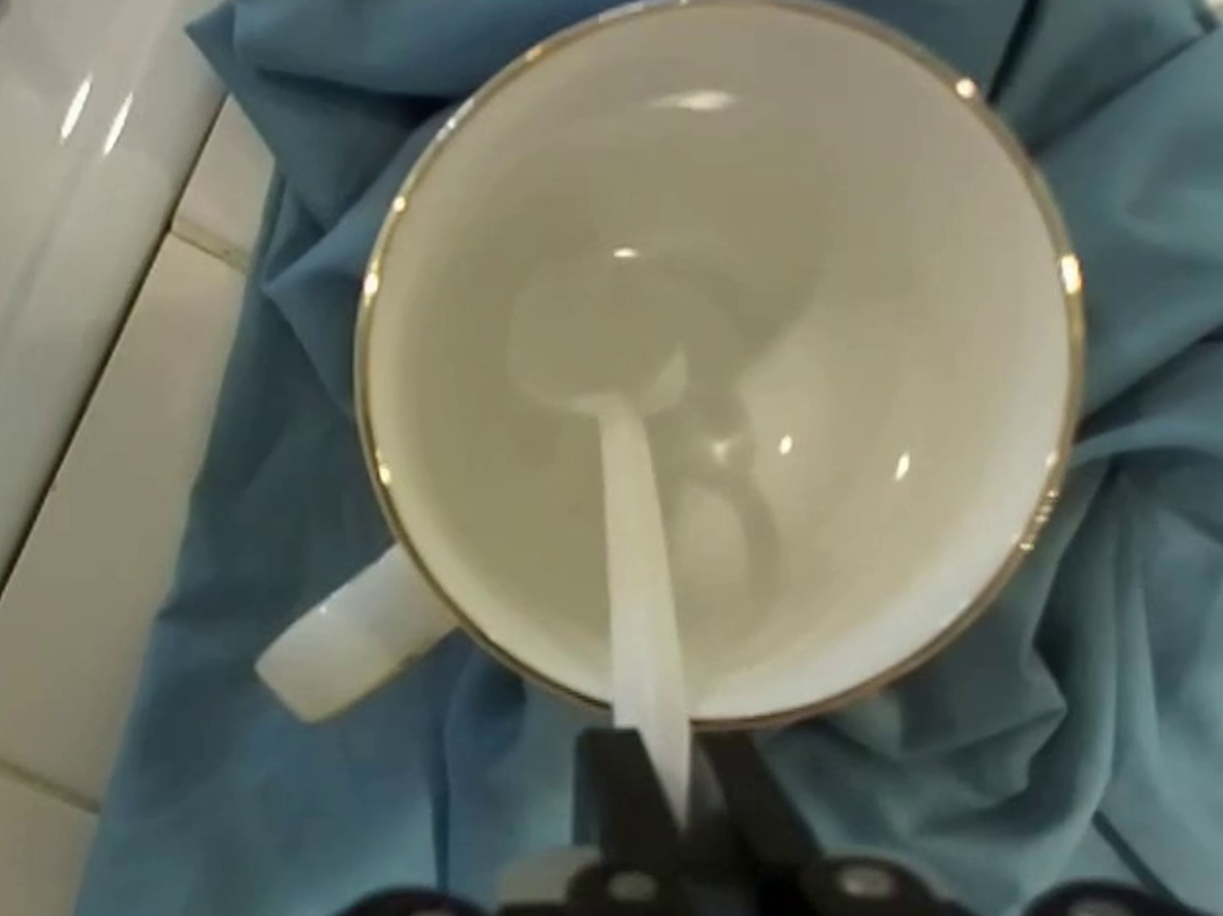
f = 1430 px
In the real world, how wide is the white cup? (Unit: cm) 9 cm
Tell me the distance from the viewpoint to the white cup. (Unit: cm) 20 cm
